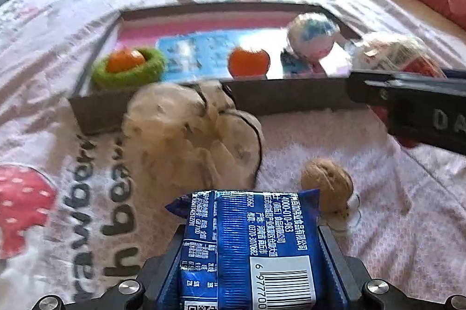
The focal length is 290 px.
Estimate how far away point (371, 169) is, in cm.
20.7
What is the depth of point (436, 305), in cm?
6.7
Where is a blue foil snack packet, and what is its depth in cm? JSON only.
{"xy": [252, 255], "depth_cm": 9.6}
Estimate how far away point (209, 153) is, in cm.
16.8
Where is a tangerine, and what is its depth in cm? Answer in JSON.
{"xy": [244, 63], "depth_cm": 24.9}
